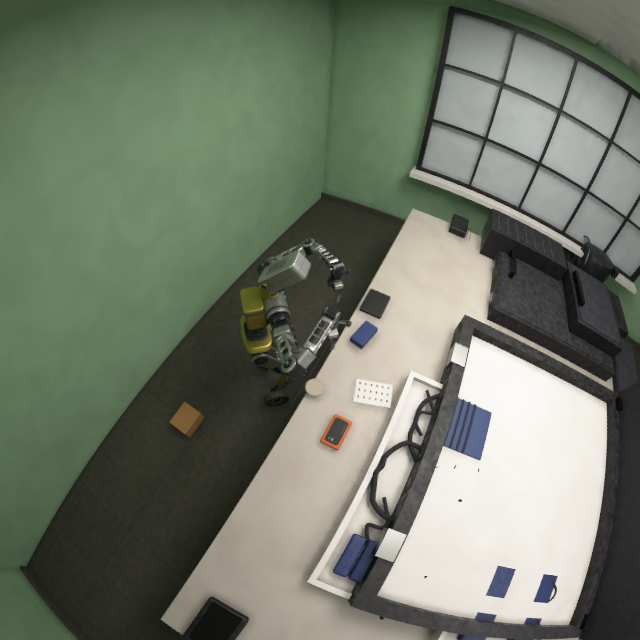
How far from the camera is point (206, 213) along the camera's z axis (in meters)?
2.276

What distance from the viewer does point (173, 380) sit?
7.913 feet

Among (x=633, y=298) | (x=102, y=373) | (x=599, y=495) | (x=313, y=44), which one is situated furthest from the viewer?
(x=633, y=298)

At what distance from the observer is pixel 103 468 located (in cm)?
184.8

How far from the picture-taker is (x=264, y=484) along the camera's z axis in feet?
4.327

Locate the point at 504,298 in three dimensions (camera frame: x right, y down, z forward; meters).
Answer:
(1.407, -0.164, 1.975)

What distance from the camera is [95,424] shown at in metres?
1.873

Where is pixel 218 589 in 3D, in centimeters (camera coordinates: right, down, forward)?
(-48.7, 129.3, 95.8)

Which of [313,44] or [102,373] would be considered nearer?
[102,373]

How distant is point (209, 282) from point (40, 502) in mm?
2628

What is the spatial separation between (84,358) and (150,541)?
1462 millimetres

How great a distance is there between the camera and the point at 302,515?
1.235 m

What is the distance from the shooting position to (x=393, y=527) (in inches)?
41.88

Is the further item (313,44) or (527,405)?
(313,44)

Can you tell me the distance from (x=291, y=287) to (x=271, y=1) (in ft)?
9.362

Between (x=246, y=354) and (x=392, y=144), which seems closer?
(x=246, y=354)

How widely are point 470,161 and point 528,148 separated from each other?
0.726m

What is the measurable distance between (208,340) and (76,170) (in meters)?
1.901

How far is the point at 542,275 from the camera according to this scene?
7.193ft

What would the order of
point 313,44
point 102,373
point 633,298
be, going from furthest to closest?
point 633,298
point 313,44
point 102,373

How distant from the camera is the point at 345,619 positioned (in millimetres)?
901

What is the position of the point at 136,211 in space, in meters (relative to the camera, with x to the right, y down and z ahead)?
(-1.212, -0.716, 1.624)

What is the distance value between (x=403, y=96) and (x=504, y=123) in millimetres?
1173
